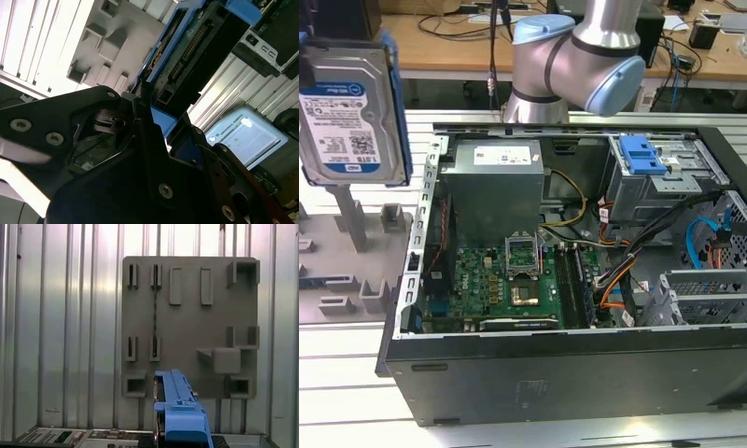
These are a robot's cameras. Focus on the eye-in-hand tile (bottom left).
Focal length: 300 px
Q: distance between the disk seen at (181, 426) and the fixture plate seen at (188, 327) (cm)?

I get 33.5 cm.

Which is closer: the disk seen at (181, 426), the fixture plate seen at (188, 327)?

Pretty sure it's the disk.

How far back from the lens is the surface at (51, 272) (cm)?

47.7 cm, roughly.

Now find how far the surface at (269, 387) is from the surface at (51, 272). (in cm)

Roughly 38.7 cm.

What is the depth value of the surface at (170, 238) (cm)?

The surface at (170, 238) sits about 47.1 cm away.

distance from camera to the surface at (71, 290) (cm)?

Somewhere near 47.5 cm.

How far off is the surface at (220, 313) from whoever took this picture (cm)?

45.5 cm.

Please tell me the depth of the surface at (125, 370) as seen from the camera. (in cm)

Depth: 46.3 cm.

